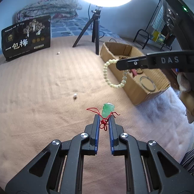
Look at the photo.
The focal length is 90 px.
**Kindly provide the distance between the point at (108, 151) and the cardboard box at (134, 91). Measure in inches. Answer in JSON.**
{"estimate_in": 6.1}

**Would you say the cardboard box at (134, 91) or the point at (108, 151) is farther from the camera? Answer in JSON.**
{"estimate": "cardboard box at (134, 91)"}

**Give the 3D distance separating the point at (85, 77) and the point at (33, 86). Measure in inches. Answer in JSON.**
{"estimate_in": 6.1}

**Depth estimate for the point at (150, 108), please. Measure in inches. Answer in JSON.**
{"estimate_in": 9.7}

**Would you say the point at (176, 82) lies more than 90 inches from where the camera is? Answer in JSON.**
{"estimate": false}

**Say the depth of the point at (85, 77). Measure in inches. Answer in JSON.**
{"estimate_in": 10.3}

**Compute the depth of the point at (33, 86) in camera coordinates. Measure in inches. Answer in JSON.**
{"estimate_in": 8.1}

**How far does the camera sit from the point at (44, 110), in inches? Answer in JSON.**
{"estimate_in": 7.1}

